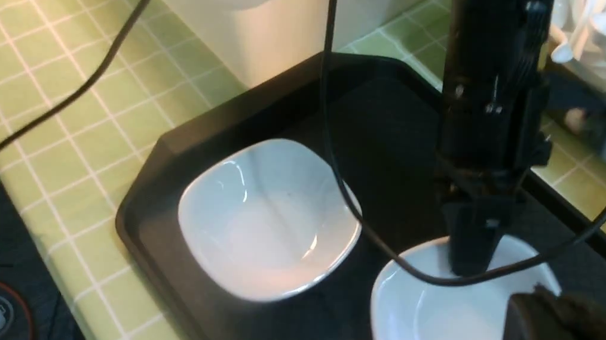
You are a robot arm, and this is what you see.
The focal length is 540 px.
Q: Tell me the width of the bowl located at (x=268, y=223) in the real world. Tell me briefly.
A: The bowl located at (x=268, y=223) has a width of 12.1 cm.
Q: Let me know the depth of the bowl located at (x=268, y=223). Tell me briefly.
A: The bowl located at (x=268, y=223) has a depth from the camera of 43.4 cm.
